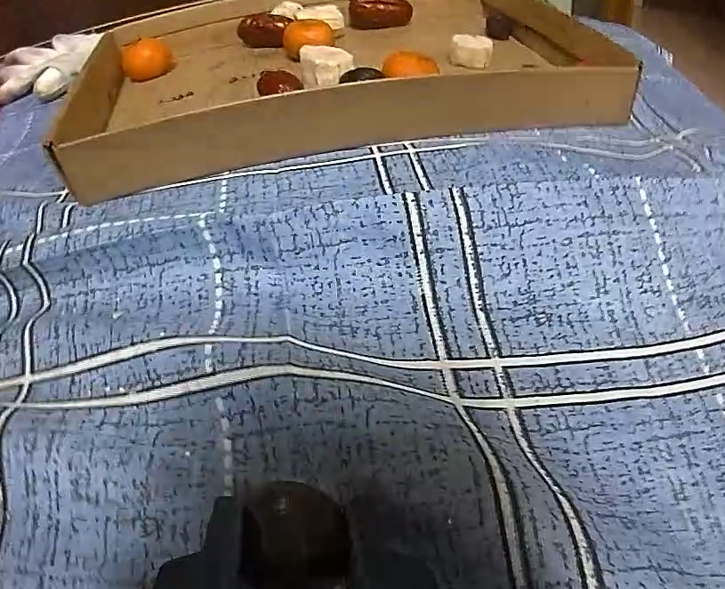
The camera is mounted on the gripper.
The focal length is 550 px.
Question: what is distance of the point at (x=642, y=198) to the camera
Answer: Around 18.0 cm

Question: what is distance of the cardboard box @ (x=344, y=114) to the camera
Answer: Around 23.5 cm

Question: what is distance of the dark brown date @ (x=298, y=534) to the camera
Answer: Around 10.4 cm

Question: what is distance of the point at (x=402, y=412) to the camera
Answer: Around 13.7 cm

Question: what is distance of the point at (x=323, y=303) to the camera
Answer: Around 17.1 cm

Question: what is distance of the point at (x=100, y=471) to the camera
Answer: Around 13.1 cm

